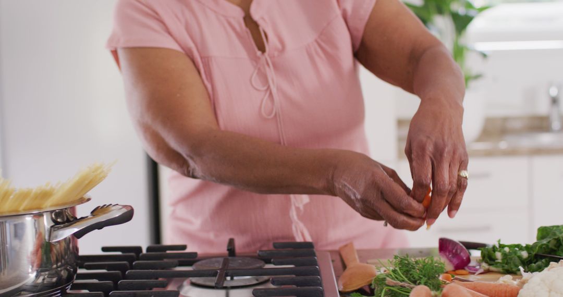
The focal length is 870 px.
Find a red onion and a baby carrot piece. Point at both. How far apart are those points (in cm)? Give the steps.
Red onion: at (453, 254), depth: about 141.0 cm
Baby carrot piece: at (427, 202), depth: about 128.8 cm
Offset across the image: about 11.1 cm
Depth offset = 141.0 - 128.8 = 12.2 cm
Straight-line distance = sqrt(offset across the image^2 + depth offset^2) = sqrt(11.1^2 + 12.2^2) = 16.5 cm
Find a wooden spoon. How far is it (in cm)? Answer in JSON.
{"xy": [354, 270], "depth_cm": 131.9}
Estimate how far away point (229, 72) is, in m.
1.670
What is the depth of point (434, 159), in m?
1.286
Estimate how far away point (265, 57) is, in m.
1.667
